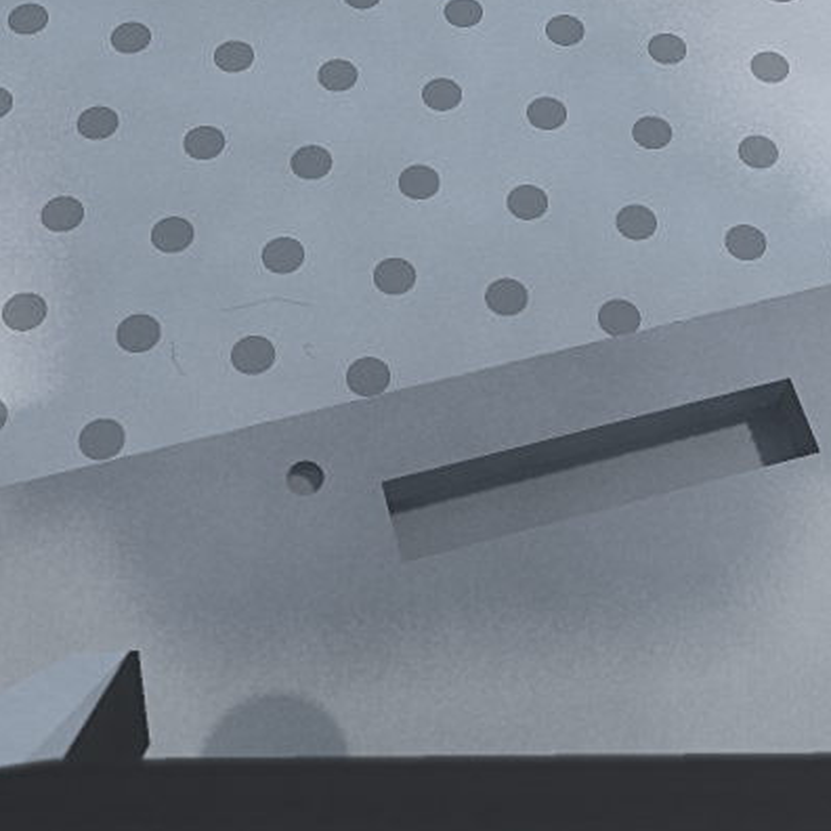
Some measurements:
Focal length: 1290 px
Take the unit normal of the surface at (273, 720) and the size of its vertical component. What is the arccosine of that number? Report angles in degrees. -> About 0 deg.
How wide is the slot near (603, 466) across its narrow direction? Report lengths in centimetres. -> About 1.3 centimetres.
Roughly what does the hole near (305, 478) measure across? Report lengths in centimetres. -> About 0.6 centimetres.
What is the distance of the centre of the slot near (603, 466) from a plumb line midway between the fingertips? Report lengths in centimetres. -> About 4.3 centimetres.
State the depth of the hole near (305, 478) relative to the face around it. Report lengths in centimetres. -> About 0.3 centimetres.
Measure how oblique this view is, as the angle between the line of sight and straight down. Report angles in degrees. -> About 24 deg.
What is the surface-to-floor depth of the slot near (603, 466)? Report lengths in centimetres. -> About 1.0 centimetres.
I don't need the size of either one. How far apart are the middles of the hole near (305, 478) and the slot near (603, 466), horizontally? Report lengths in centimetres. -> About 4.4 centimetres.
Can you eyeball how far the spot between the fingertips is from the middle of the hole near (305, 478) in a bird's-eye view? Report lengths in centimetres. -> About 5.1 centimetres.
